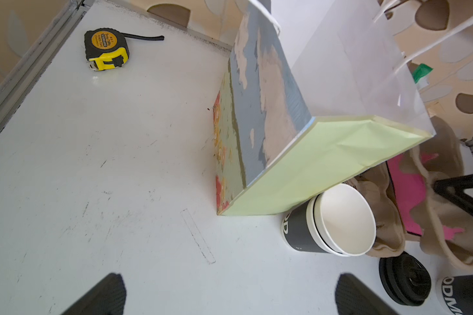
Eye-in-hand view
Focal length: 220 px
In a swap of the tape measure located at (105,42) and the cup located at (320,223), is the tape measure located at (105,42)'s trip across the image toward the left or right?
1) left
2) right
2
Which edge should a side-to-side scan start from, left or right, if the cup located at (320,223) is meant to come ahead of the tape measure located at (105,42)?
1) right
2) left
1
